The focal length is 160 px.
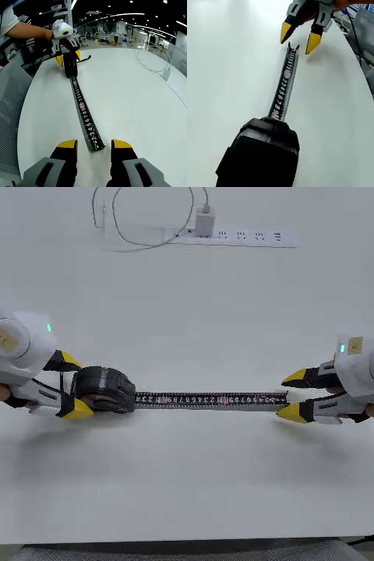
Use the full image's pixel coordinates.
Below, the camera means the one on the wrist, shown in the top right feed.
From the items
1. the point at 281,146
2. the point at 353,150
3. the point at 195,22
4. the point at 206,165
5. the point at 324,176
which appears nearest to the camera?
the point at 281,146

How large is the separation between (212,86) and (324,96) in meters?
0.189

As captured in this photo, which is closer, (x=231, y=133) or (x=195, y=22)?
(x=231, y=133)

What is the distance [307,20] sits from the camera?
35.1cm

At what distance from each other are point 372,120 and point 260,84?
0.222 metres

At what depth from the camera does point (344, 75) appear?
365 millimetres

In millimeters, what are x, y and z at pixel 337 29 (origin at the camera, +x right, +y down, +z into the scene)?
(279, -303, 692)

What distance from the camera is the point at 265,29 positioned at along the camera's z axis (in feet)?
1.536

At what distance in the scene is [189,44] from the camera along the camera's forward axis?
0.328 m

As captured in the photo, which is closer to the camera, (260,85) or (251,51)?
(260,85)

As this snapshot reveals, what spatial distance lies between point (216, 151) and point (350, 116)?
0.729ft

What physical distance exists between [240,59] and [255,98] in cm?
11.1

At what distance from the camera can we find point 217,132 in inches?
7.18

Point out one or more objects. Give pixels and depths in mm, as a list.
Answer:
- case (257, 178): 77 mm

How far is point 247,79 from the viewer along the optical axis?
26.6 centimetres

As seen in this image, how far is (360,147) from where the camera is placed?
8.82 inches

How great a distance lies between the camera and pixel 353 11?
3.607 m

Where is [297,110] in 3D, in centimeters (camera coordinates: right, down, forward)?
(2.6, 2.4, 24.3)
